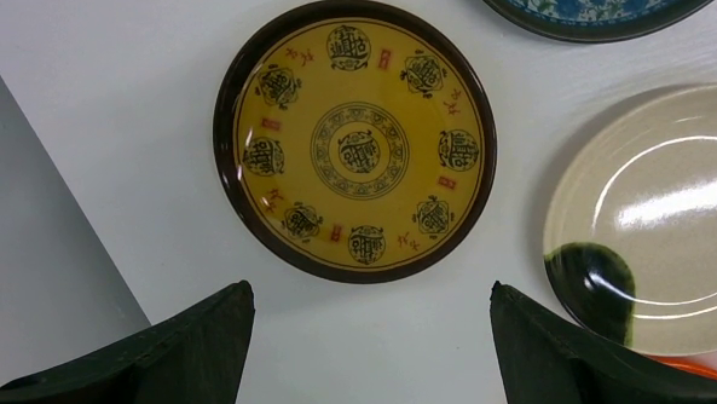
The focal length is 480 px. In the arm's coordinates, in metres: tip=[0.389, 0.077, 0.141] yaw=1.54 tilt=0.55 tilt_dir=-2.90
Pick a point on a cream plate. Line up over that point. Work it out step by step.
Cream plate: at (665, 217)
Going straight down, the gripper lands at: (415, 192)
Offset right in the image ≈ 0.135 m
Offset up in the image ≈ -0.011 m
Image right, in the arm's axes = (cos(yaw), sin(yaw)) = (cos(1.54), sin(1.54)) = (0.031, 1.000)
Image up, in the arm's axes = (-sin(yaw), cos(yaw)) = (-1.000, 0.031)
Move = offset right * image right + offset up * image up = 0.135 * (0.031, 1.000) + (-0.011) * (-1.000, 0.031) = (0.015, 0.135) m
New position = tip + move = (0.389, 0.077) + (0.015, 0.135) = (0.404, 0.212) m
Distance to move = sqrt(0.015^2 + 0.135^2) = 0.136 m
Already lined up (within 0.02 m)? 0.136 >= 0.02, so no
